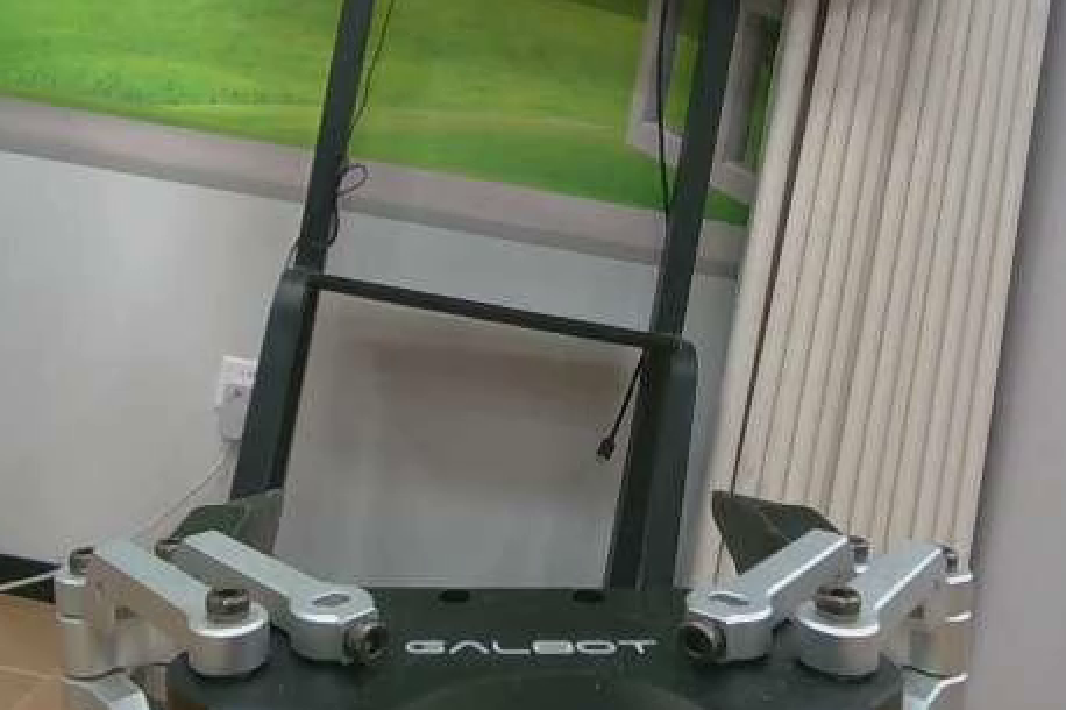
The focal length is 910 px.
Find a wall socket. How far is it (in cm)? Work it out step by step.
Location: (224, 403)
Edges: (224, 439), (240, 357)
Size in the image = √((240 − 224)² + (439 − 357)²) = 84 px
Actual size ≈ 12.7 cm
Depth = focal length × actual size ÷ size in the image = 910 × 12.7 ÷ 84 = 137.6 cm
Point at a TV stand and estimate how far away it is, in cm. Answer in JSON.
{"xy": [648, 508], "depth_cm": 115.1}
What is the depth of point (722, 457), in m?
1.262
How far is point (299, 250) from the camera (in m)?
1.263
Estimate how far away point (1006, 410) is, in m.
1.247
